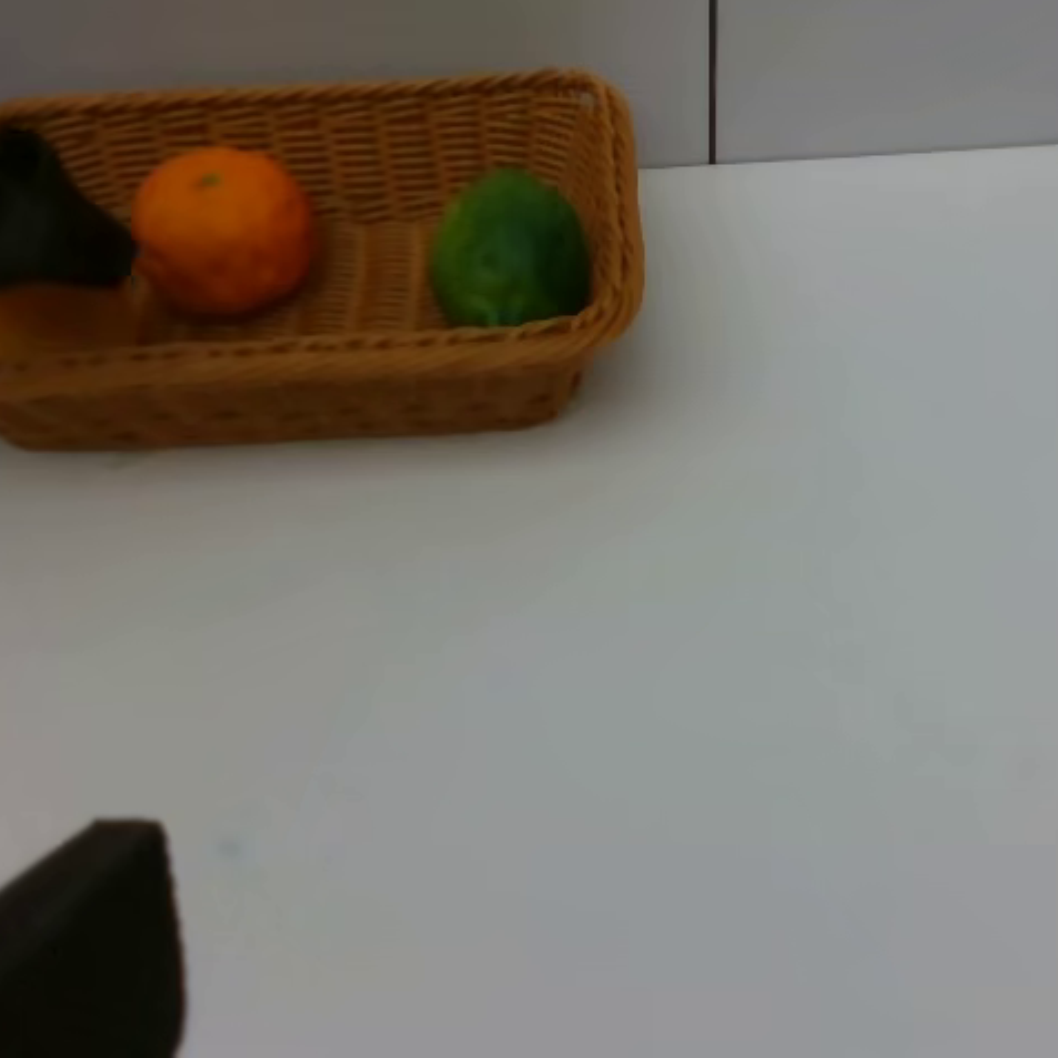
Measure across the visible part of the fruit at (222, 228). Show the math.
Real span ≈ 7.0 cm
Endpoints: (222, 147), (222, 316)
Apparent span = 316 - 147 = 169 px
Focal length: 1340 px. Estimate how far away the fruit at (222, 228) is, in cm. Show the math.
Depth = focal length × real span / apparent span = 1340 × 7.0 / 169 = 55.5 cm
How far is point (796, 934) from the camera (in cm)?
38.6
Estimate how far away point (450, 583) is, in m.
0.486
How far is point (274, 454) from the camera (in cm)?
53.8
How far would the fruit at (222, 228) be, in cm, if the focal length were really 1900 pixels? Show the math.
Depth = focal length × real span / apparent span = 1900 × 7.0 / 169 = 78.7 cm
